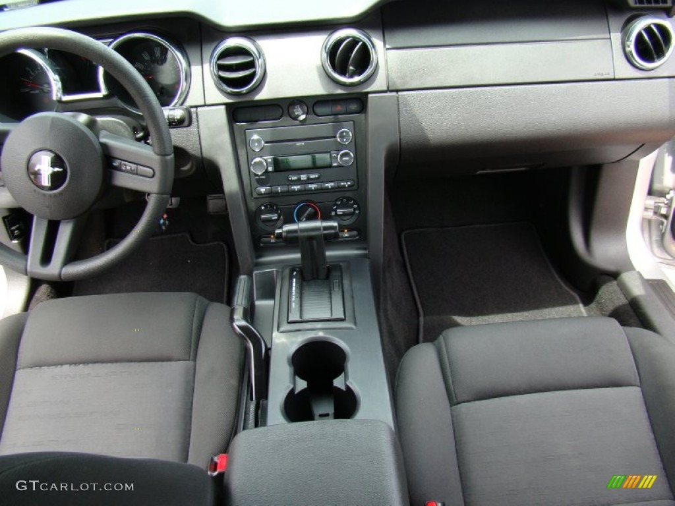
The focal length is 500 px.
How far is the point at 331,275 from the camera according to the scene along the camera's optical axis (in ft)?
4.42

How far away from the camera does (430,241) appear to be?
83.5 inches

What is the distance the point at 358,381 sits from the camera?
1.08 meters

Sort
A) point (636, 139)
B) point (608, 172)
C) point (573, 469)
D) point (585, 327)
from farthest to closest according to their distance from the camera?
point (608, 172), point (636, 139), point (585, 327), point (573, 469)

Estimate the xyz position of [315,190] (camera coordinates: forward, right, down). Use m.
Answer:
(1.41, -0.06, -0.18)

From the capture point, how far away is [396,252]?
2062 mm

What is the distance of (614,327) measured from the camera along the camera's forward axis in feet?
4.00

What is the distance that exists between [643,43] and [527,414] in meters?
1.04

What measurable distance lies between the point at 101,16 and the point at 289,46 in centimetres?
45

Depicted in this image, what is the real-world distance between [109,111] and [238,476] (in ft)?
3.22

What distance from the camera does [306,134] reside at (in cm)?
134

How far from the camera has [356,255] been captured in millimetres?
1464

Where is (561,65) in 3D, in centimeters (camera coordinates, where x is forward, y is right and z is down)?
(135, 60, -50)

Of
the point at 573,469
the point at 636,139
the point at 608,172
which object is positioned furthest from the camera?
the point at 608,172

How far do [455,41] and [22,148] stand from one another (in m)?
1.06

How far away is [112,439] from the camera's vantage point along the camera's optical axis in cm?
108

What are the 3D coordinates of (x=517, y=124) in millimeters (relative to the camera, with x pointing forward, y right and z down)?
(1385, 495, -353)

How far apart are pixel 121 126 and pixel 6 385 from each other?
2.15 ft

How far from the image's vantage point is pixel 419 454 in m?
1.05

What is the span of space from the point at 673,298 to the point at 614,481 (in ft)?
2.93

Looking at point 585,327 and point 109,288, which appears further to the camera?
point 109,288

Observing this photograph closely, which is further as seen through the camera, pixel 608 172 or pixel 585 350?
pixel 608 172

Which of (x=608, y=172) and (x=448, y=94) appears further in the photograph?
(x=608, y=172)
